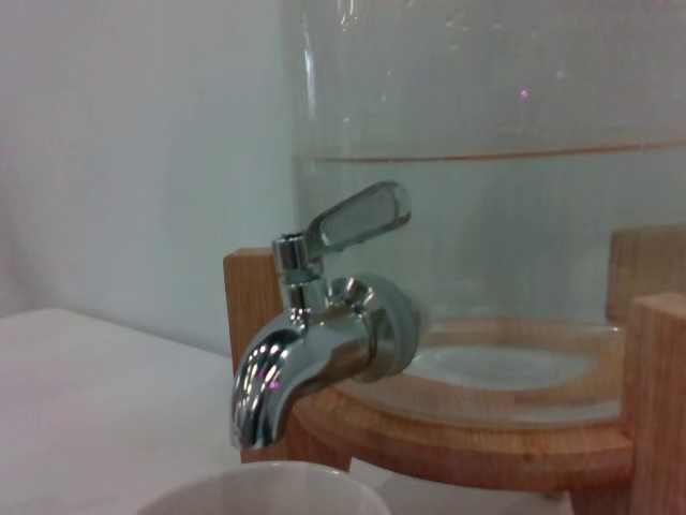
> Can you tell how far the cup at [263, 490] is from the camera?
21.4 cm
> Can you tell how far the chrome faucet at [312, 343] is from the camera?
18.3 cm
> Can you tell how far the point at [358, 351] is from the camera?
18.8 cm
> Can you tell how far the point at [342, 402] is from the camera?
21.6 cm
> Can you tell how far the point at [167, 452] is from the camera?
41.4 cm
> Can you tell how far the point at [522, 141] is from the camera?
18.0 cm
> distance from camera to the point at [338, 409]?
21.4 cm
